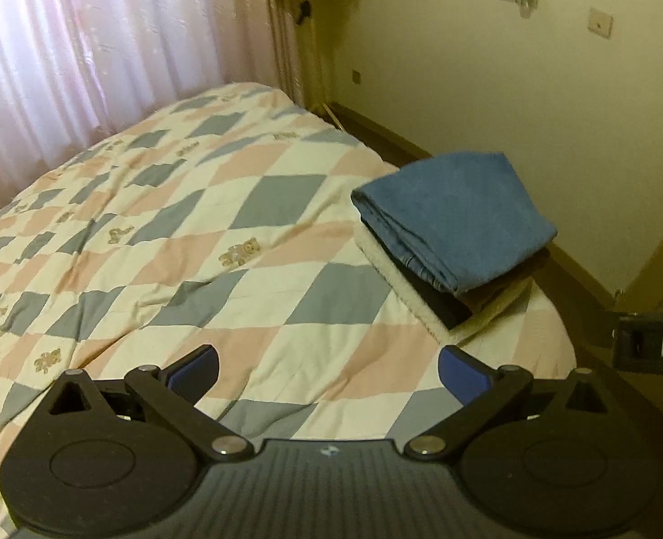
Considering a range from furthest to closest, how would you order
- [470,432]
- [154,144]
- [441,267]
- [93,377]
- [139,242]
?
[154,144], [139,242], [93,377], [441,267], [470,432]

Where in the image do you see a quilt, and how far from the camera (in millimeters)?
(155, 231), 693 millimeters

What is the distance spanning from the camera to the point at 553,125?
3.443 feet

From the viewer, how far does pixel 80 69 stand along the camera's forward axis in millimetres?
1153

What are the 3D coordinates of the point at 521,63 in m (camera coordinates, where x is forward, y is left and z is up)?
(1.007, -0.756, 0.816)

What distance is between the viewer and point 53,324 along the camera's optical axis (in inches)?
20.97

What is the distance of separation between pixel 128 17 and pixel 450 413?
79.73 inches

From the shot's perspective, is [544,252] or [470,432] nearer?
[470,432]

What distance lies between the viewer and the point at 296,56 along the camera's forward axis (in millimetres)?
1786

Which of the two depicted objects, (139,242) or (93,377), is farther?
(139,242)

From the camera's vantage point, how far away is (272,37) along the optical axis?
63.86 inches

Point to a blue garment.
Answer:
(463, 217)

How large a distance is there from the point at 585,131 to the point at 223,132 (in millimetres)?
1297

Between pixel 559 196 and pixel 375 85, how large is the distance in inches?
49.84

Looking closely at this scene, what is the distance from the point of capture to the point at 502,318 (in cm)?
49.9

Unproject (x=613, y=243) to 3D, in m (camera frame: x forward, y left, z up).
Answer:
(1.022, -1.143, 0.101)

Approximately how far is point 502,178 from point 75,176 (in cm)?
127.3

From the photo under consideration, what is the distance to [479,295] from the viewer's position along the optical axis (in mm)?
420

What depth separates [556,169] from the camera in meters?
1.14
